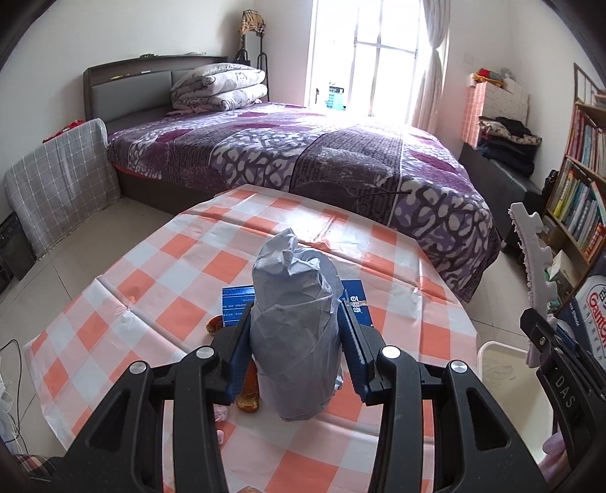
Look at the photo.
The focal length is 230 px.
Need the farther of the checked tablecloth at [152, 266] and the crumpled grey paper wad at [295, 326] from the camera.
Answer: The checked tablecloth
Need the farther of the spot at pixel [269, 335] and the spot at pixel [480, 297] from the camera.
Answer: The spot at pixel [480, 297]
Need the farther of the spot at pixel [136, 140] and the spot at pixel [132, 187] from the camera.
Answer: The spot at pixel [132, 187]
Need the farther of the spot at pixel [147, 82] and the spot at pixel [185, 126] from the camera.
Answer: The spot at pixel [147, 82]
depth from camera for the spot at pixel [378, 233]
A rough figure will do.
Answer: 18 inches
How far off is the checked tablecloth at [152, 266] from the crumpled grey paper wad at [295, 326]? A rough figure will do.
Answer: 14 inches
